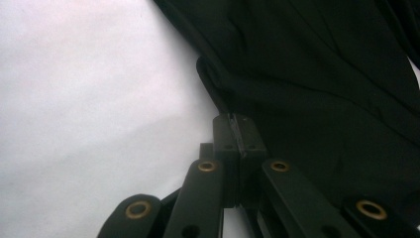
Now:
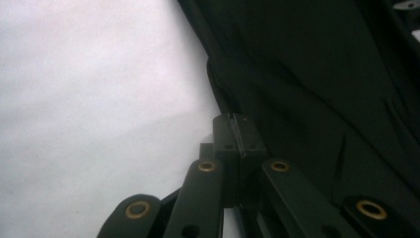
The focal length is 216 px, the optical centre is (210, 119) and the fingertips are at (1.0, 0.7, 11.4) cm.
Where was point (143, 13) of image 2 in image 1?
[134, 25]
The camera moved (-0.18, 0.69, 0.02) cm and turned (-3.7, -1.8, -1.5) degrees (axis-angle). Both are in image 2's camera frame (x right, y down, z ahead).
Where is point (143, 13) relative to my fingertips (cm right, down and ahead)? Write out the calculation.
Same point in image 1: (134, 25)
Lens distortion: too large to triangulate
Depth by eye ~ 12.6 cm
Right of the camera = (x - centre x) * depth / focal length = (143 - 210) * 12.6 / 216 = -3.9 cm
Down from the camera = (y - centre y) * depth / focal length = (13 - 119) * 12.6 / 216 = -6.2 cm
Offset = (right, down, depth) - fingertips = (-3.9, -6.2, 12.6) - (1.0, 0.7, 11.4) = (-4.9, -6.9, 1.2) cm
Would the fingertips close on that exact spot? no
